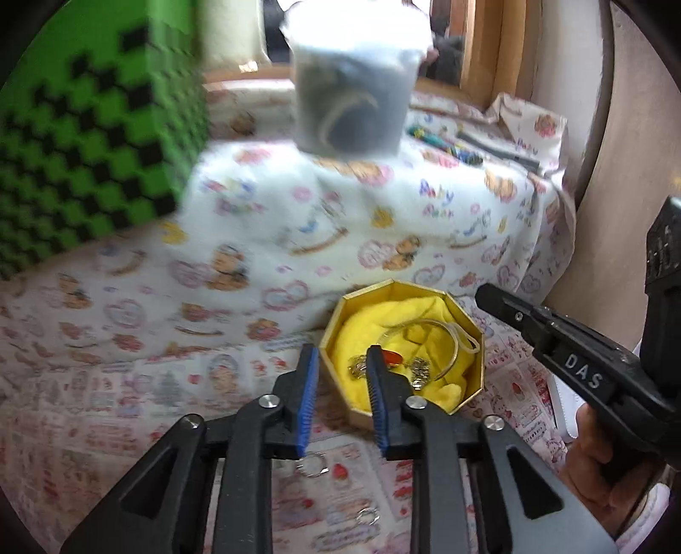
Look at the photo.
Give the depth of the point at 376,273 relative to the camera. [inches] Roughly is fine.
8 in
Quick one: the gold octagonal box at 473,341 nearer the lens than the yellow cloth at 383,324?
Yes
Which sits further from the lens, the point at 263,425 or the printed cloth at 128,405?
The printed cloth at 128,405
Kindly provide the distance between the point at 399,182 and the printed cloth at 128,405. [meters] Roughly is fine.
0.27 m
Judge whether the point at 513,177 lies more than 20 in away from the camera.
No
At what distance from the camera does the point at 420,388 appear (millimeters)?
176 mm
